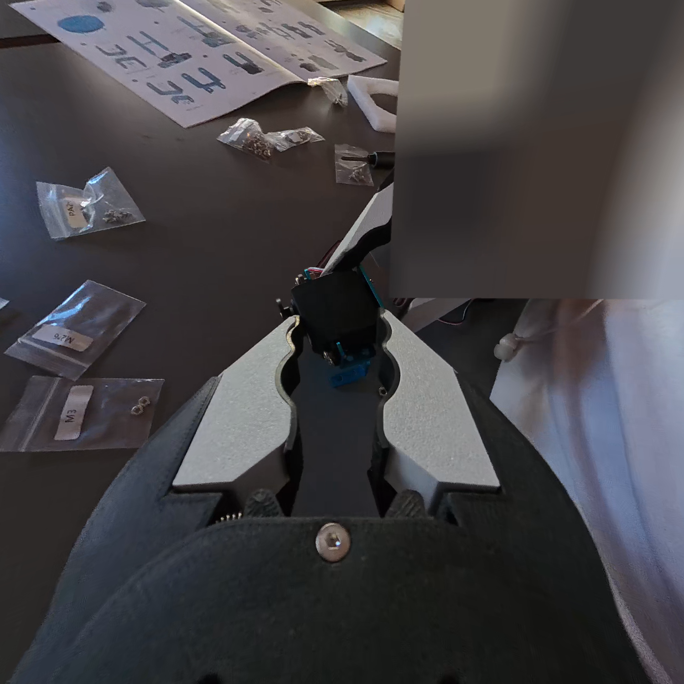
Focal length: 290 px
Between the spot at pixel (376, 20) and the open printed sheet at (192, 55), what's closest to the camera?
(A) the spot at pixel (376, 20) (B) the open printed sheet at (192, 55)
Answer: (B)
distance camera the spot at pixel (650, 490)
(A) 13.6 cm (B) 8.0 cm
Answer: (A)
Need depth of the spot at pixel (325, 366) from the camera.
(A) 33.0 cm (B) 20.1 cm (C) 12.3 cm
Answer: (B)
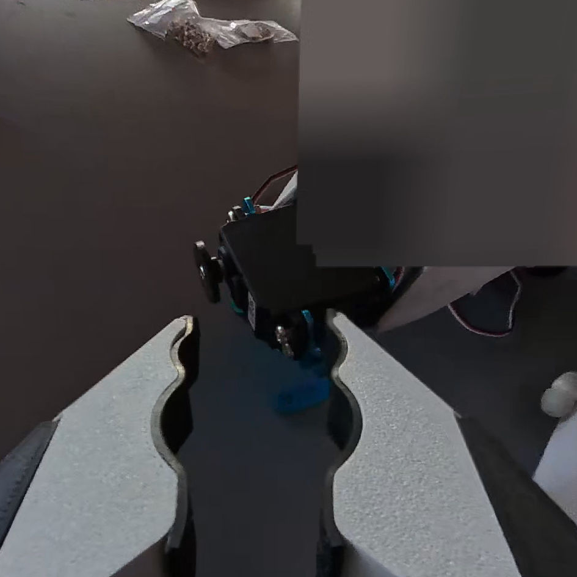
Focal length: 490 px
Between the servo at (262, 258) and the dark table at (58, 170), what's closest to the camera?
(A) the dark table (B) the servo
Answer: (B)
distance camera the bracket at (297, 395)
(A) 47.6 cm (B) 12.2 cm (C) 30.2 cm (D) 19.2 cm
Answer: (D)
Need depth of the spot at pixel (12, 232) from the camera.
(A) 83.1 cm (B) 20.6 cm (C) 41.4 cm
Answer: (B)
